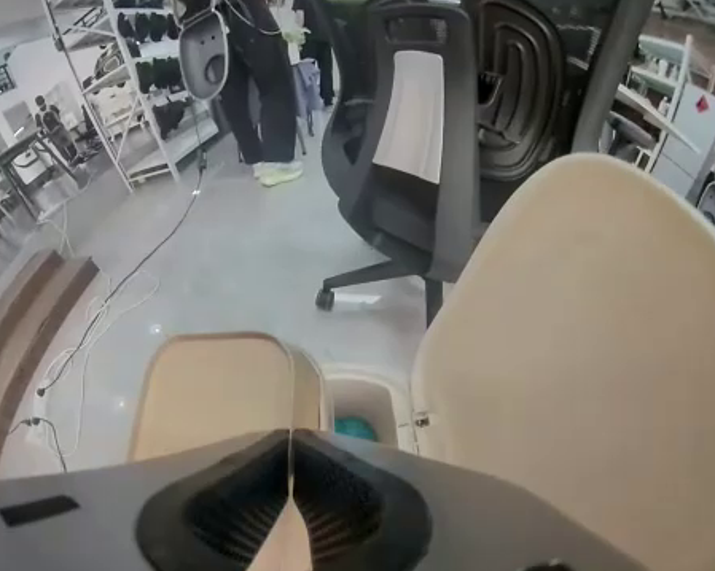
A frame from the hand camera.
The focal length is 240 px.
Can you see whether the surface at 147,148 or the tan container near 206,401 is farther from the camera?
the surface at 147,148
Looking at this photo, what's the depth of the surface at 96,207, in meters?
approximately 1.229 m
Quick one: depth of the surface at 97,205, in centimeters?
approximately 124.2 cm
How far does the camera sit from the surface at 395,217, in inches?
approximately 15.9 in
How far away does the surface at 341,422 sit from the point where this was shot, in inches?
approximately 16.9 in
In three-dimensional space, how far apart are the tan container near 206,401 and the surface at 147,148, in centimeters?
approximately 293.6 cm
